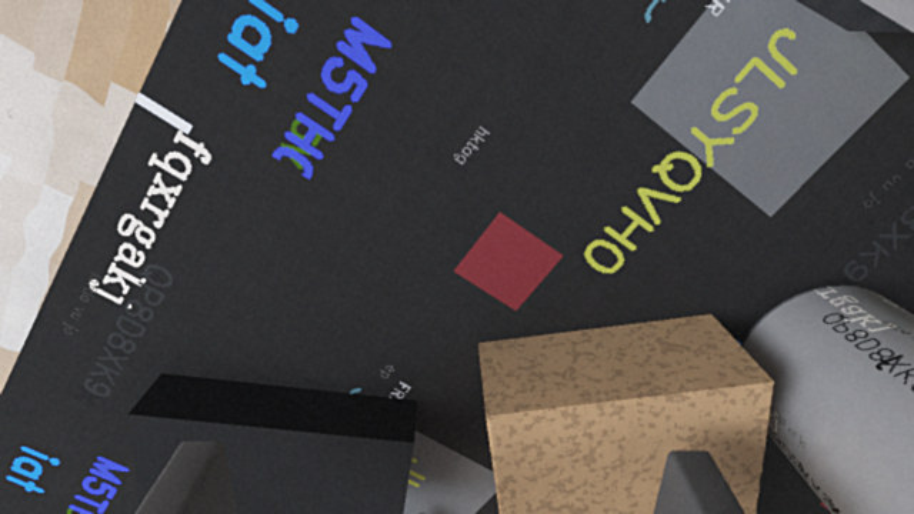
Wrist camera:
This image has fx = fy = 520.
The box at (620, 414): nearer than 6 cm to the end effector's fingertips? yes
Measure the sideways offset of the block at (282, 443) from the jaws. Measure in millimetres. The side-to-side move that centers the gripper on the block at (282, 443) is 50 mm to the left.
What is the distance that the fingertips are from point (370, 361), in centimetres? Straight-line range from the fingertips to point (370, 361): 5.2 cm.
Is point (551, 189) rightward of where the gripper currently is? yes
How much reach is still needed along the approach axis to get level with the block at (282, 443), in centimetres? The approach-axis offset between the TCP and the block at (282, 443) is 2.4 cm.
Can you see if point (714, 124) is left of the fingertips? no
